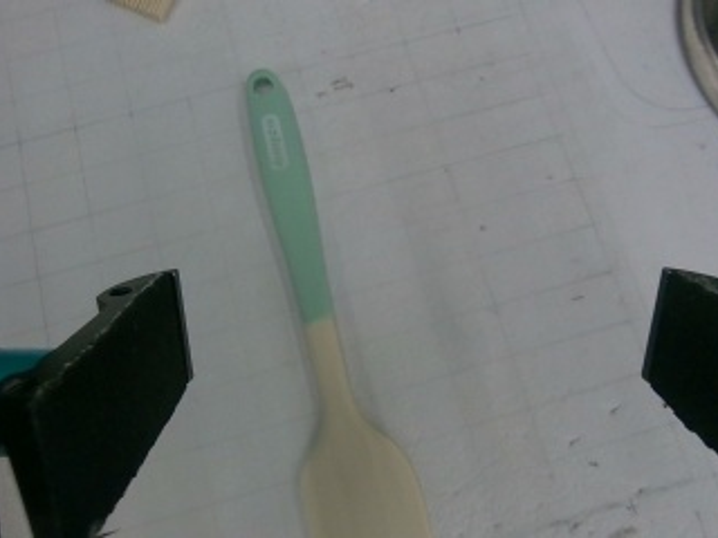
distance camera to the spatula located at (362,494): 17.2 centimeters.
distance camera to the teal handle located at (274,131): 19.9 centimeters.
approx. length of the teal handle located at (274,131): 10.6 centimeters.
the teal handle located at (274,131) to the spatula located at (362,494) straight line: 14.3 centimeters.
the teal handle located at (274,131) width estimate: 1.7 centimeters.
